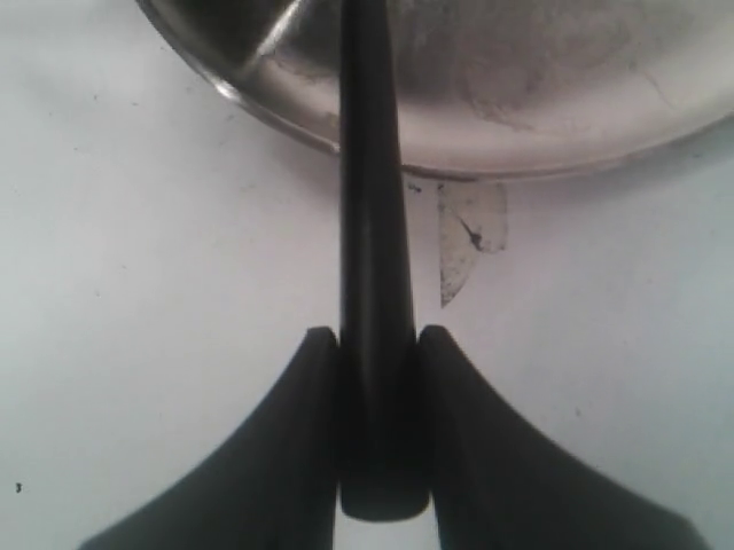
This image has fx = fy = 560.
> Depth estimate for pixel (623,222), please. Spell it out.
one hundred sixty-one millimetres
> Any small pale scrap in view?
yes
